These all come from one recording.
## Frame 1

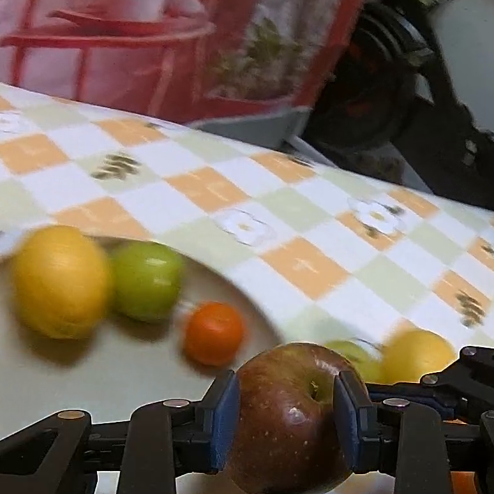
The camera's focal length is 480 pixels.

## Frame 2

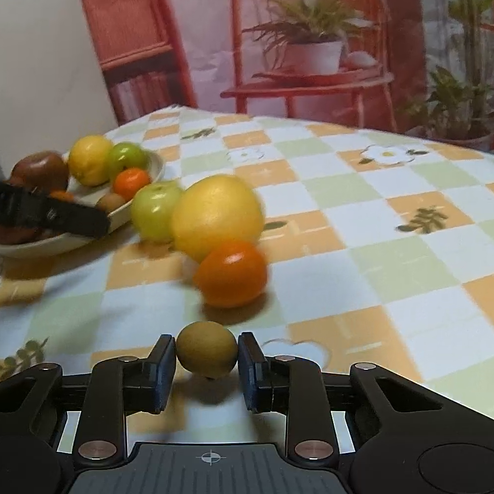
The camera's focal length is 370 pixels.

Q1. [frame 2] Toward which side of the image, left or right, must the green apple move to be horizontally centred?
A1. right

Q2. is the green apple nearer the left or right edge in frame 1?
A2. left

